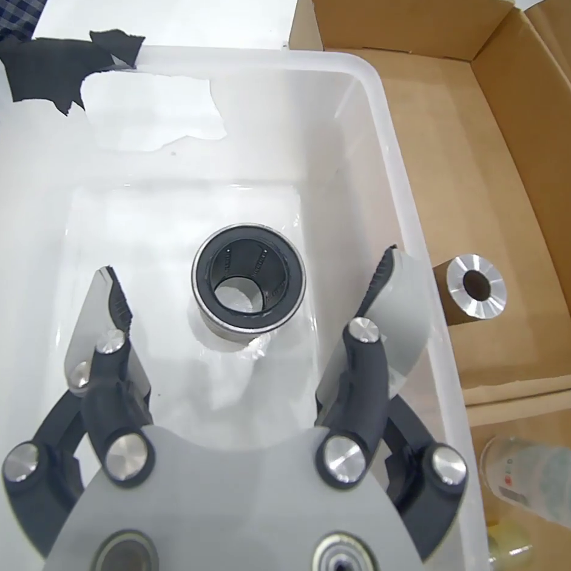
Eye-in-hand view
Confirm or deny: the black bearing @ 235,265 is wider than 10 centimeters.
no

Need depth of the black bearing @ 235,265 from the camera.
15.2 centimeters

